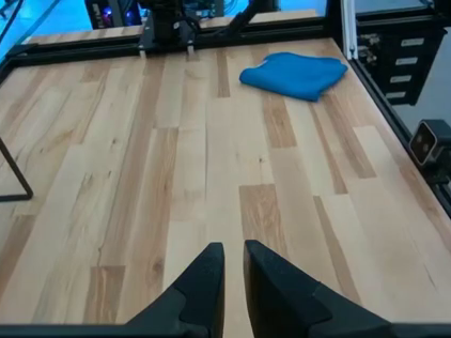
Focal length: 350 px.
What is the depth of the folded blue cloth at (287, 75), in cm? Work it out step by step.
True span ~ 17.5 cm
Edge pixels: (243, 70), (339, 81)
Span in pixels = sqrt((339 - 243)**2 + (81 - 70)**2) = 97 px
Distance from the camera = focal length * true span / span in pixels = 350 * 17.5 / 97 = 63.1 cm
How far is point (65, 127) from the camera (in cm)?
61.1
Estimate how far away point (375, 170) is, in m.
0.463
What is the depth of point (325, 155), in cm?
49.5
